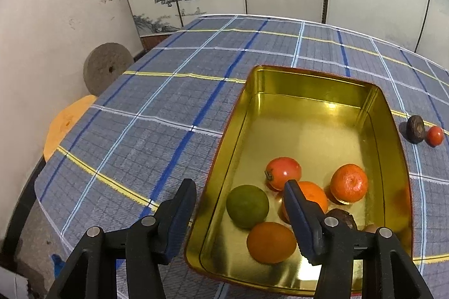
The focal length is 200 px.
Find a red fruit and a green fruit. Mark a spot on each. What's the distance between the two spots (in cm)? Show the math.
Red fruit: pixel (284, 173), depth ≈ 16.7 cm
Green fruit: pixel (247, 205), depth ≈ 14.5 cm
Gap across the image ≈ 3.9 cm
Depth gap = 16.7 − 14.5 = 2.2 cm
Total distance = √(gap across the image² + depth gap²) = √(3.9² + 2.2²) = 4.5 cm
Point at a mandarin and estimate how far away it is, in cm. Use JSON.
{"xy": [349, 182], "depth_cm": 15.1}
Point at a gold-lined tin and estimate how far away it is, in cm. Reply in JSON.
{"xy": [305, 82], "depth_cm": 24.2}
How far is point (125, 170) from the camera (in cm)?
21.2
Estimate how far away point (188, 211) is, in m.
0.097
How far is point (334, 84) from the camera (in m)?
0.230
